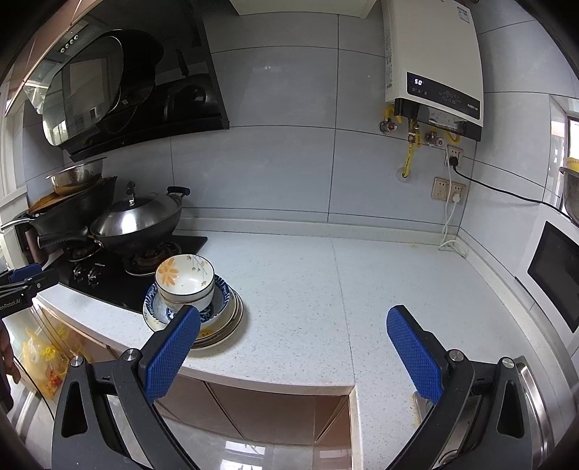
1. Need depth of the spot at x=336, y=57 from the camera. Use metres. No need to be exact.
0.51
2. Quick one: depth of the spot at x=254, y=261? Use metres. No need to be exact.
0.63
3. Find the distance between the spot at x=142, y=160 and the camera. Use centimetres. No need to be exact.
70
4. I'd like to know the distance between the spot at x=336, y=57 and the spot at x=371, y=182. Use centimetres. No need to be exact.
45
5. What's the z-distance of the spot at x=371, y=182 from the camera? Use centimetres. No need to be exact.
70
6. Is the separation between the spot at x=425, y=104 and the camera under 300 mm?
no
